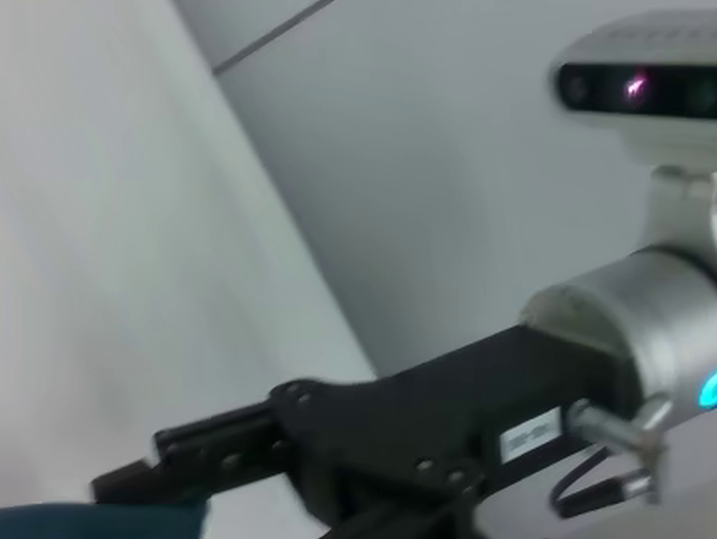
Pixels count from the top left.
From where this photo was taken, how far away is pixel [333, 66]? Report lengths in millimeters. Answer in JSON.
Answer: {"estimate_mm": 666}
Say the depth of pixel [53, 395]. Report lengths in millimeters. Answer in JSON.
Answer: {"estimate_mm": 397}
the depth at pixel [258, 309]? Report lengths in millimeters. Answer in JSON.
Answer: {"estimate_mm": 563}
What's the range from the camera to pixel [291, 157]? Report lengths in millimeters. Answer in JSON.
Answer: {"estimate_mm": 689}
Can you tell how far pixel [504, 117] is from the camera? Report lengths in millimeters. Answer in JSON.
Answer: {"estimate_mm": 644}
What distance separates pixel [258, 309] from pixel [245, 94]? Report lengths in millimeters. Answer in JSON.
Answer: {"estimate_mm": 180}
